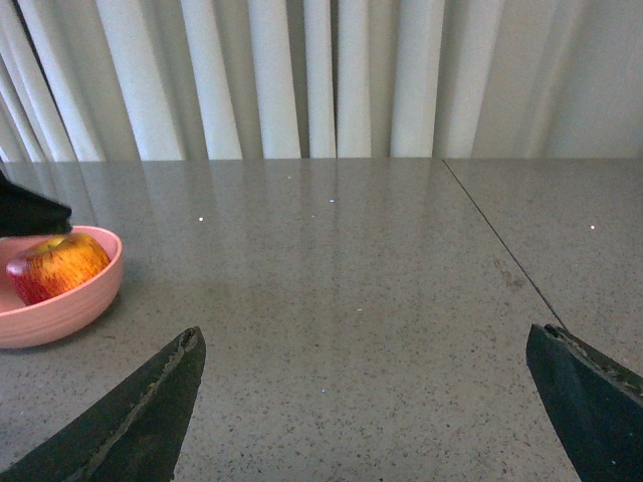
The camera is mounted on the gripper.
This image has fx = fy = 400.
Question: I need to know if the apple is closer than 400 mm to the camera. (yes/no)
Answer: yes

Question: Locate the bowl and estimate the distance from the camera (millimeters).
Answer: (60, 312), 289 mm

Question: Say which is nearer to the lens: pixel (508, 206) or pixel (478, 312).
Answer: pixel (478, 312)

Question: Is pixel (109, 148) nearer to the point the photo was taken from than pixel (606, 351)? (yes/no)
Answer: no

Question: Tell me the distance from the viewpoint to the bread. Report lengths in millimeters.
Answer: not in view

